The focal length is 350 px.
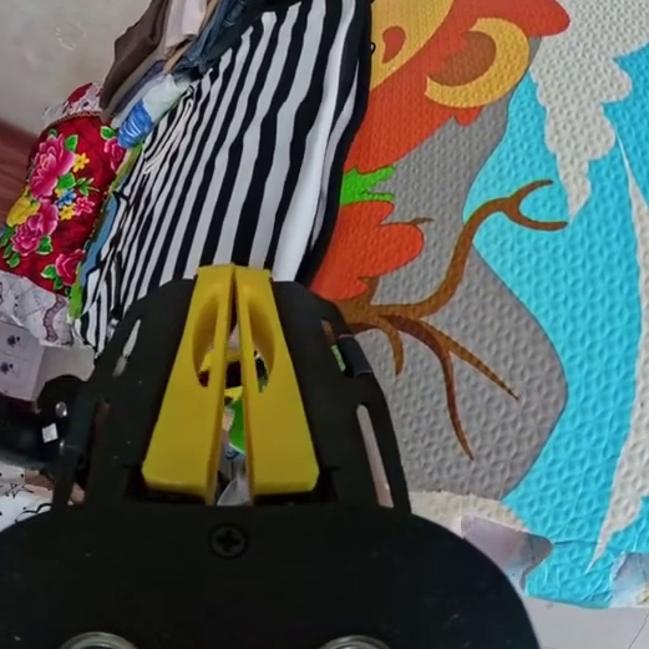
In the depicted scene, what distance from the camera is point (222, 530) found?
5.0cm

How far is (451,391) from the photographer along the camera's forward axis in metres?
0.19

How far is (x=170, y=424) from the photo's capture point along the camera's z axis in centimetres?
6.6

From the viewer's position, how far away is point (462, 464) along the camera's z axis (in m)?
0.17

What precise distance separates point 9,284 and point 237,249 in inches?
48.81

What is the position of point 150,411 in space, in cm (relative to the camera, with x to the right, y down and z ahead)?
(-3.5, 1.9, 6.7)

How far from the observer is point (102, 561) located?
4.0 cm

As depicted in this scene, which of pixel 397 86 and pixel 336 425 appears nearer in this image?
pixel 336 425

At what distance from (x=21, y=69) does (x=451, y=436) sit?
6.230ft

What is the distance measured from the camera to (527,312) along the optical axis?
16.8cm

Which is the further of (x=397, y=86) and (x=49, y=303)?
(x=49, y=303)

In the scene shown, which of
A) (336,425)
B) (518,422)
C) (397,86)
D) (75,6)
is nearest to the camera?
(336,425)

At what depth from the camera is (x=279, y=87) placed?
389 mm

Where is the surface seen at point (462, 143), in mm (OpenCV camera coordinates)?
(97, -112, 209)

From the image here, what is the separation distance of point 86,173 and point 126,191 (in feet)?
1.16

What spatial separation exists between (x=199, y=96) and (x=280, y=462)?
2.680 feet

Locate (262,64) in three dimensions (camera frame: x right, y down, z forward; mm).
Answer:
(-77, -407, 454)

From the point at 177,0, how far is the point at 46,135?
900 mm

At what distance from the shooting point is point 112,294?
648mm

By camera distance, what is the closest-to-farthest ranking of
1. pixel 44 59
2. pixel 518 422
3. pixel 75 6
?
pixel 518 422, pixel 75 6, pixel 44 59

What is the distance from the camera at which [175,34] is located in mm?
549

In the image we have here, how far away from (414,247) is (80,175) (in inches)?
50.63

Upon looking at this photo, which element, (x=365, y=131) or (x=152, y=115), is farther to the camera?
(x=152, y=115)
